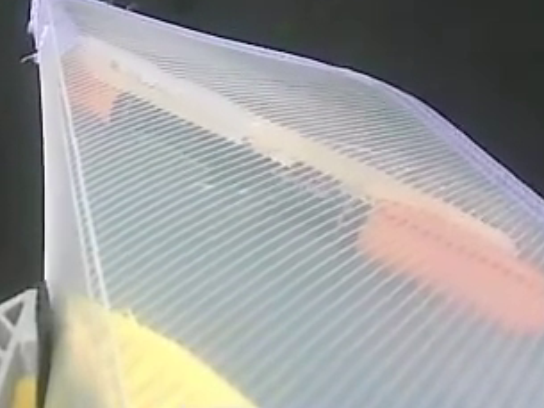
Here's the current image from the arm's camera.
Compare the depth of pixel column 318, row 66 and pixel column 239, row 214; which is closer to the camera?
Comparing how far pixel column 318, row 66 and pixel column 239, row 214 are from the camera, the nearer is pixel column 239, row 214.
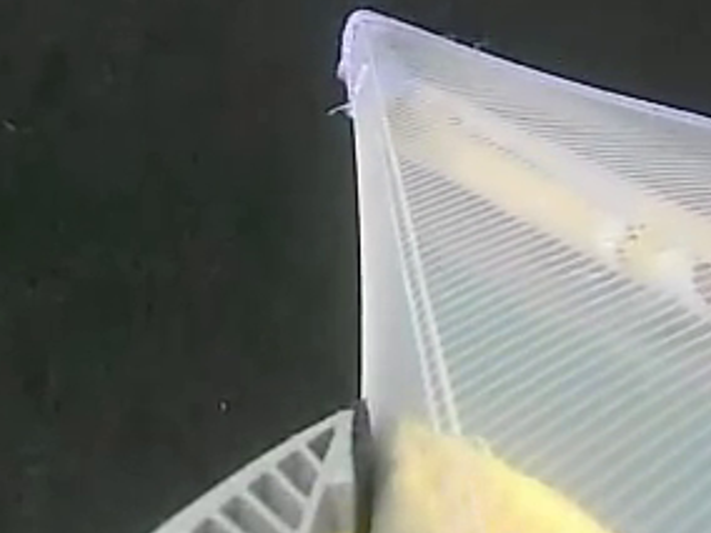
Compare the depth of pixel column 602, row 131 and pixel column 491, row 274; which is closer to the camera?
Comparing how far pixel column 602, row 131 and pixel column 491, row 274 are from the camera, the nearer is pixel column 491, row 274.
